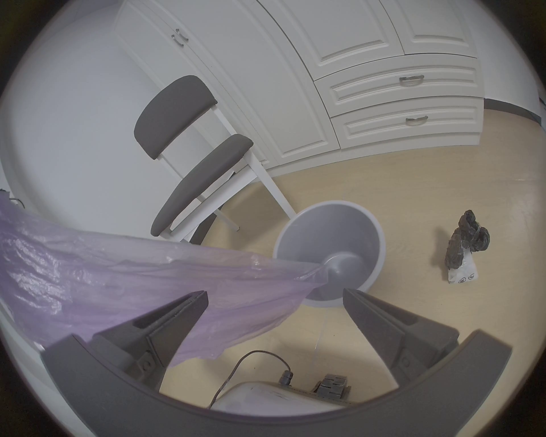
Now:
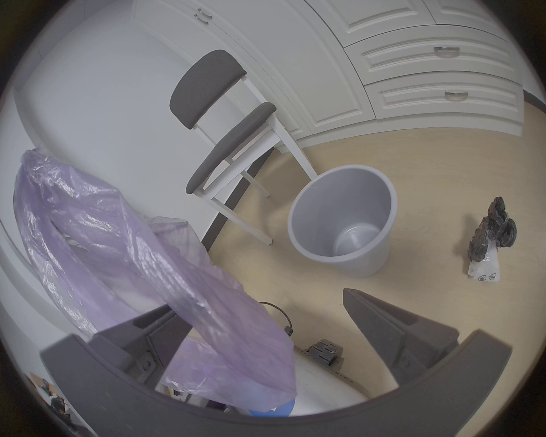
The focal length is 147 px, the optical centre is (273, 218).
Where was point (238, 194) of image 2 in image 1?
[204, 229]
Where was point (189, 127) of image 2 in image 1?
[153, 157]
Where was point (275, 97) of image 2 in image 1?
[243, 128]
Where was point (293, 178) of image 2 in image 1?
[262, 209]
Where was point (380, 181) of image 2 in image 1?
[363, 215]
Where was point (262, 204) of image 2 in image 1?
[232, 238]
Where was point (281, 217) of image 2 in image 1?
[254, 251]
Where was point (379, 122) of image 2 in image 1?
[343, 151]
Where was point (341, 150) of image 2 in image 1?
[308, 179]
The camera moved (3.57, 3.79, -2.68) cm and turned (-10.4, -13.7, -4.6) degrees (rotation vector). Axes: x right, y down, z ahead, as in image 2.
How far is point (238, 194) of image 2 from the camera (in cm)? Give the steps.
Same point in image 1: (204, 229)
Lens distortion: small
With the camera's turn undone = (204, 229) rotated by (10.4, 13.7, 4.6) degrees = (243, 198)
Disparity in x = 243 − 238 = 5 px, too small to triangulate
Estimated depth ≈ 123.6 cm
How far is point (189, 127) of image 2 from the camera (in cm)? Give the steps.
Same point in image 1: (153, 157)
Lens distortion: too large to triangulate
Estimated depth ≈ 59.8 cm
